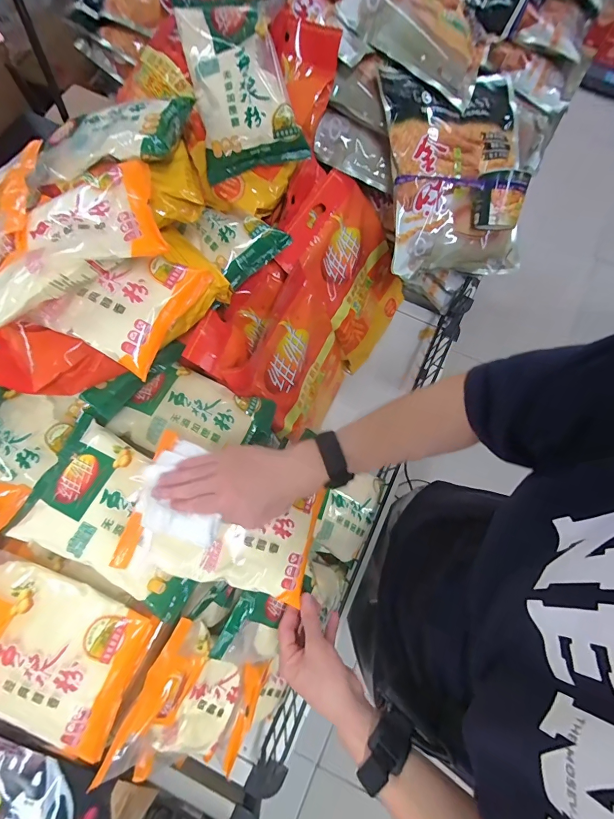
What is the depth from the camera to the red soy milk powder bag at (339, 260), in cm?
74.9
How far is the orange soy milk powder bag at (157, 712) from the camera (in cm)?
47.7
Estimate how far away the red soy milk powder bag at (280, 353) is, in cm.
68.6
